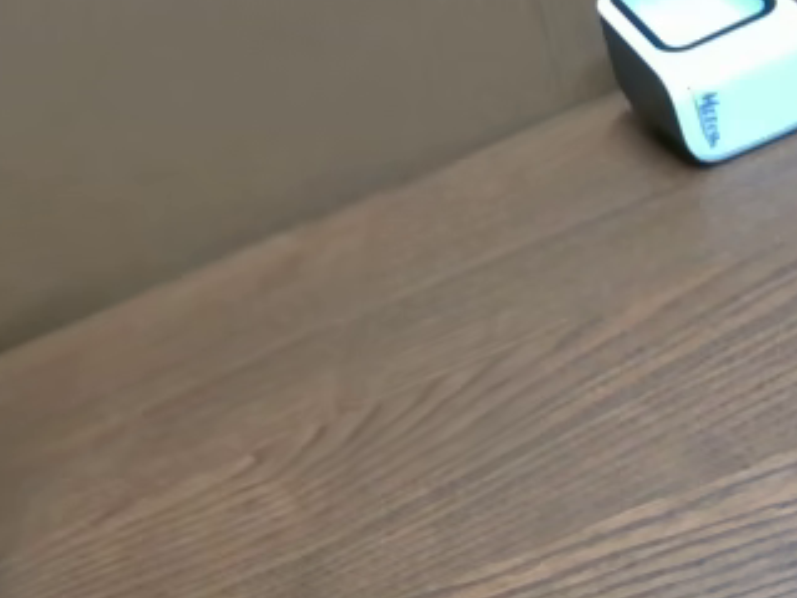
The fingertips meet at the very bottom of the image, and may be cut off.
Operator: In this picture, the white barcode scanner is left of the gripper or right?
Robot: Should be right.
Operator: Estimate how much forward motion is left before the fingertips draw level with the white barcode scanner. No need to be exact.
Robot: About 40 cm along the axis.
